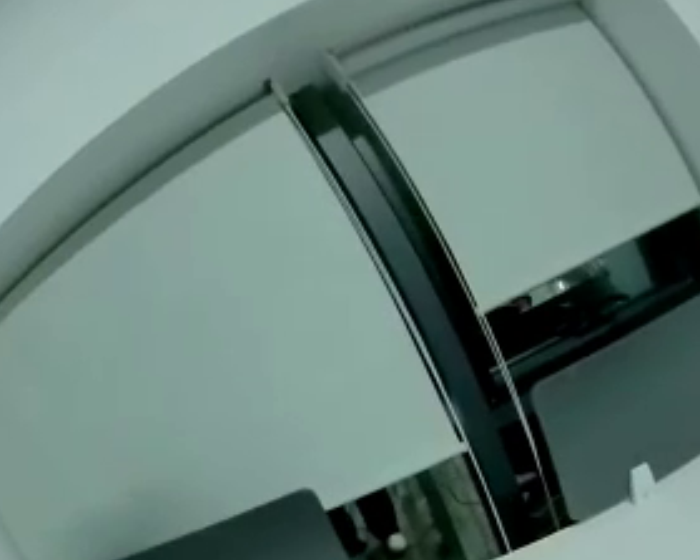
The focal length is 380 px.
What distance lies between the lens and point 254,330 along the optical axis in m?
0.73

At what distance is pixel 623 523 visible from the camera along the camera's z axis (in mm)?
436

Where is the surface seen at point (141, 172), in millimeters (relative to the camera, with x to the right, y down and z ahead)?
(-454, -269, 814)

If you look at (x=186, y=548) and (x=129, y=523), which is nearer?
(x=186, y=548)

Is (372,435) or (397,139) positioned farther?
(397,139)

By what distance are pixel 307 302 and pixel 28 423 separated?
30.87 inches

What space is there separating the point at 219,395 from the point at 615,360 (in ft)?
2.27

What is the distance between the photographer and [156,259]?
761 mm

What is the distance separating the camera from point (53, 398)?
2.356 ft

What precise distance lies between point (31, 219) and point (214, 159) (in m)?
0.42

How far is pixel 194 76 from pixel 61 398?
0.76 meters

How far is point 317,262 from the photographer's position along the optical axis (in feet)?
2.45

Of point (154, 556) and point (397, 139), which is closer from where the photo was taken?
point (154, 556)

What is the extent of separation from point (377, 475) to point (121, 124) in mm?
848

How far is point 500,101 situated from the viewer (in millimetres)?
850

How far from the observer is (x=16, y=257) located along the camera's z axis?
0.74 meters

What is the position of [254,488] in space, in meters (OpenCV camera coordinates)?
(-0.189, 0.415, 0.667)

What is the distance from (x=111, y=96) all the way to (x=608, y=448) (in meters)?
1.04

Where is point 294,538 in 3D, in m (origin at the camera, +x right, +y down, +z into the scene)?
(-0.076, 0.392, 0.484)

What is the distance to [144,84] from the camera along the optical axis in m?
0.67

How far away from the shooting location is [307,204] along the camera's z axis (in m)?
0.77
